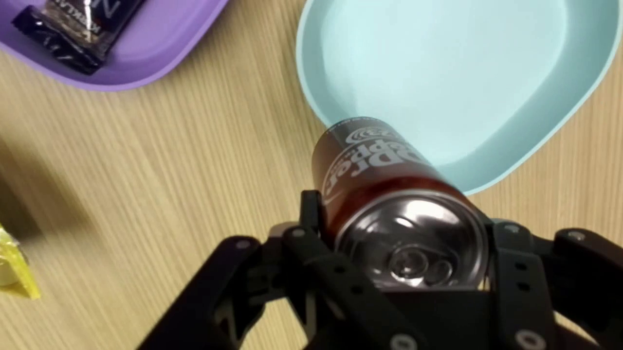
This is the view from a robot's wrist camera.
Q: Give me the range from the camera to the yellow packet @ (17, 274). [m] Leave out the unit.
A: 0.224
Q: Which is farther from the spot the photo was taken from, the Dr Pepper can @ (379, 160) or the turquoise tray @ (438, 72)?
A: turquoise tray
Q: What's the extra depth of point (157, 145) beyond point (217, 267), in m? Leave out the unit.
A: 0.150
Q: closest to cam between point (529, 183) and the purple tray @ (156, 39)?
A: purple tray @ (156, 39)
